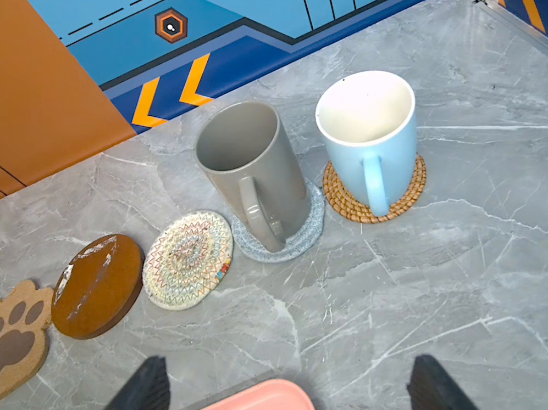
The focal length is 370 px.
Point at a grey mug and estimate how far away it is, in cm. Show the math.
Pixel: (261, 195)
Opposite edges: (218, 112), (302, 226)
Apparent size = sqrt((302 - 218)**2 + (226 - 112)**2) = 142 px
Real size ~ 13.3 cm
Distance = focal length * real size / apparent size = 370 * 13.3 / 142 = 34.7 cm
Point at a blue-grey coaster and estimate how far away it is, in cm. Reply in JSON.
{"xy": [305, 236], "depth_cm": 37.5}
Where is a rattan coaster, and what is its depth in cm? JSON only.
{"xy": [349, 208], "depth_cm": 38.0}
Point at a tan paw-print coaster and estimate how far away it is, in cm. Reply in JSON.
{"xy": [5, 350], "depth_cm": 39.8}
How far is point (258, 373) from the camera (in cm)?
31.6
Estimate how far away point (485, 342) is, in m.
0.281
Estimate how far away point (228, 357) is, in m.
0.332
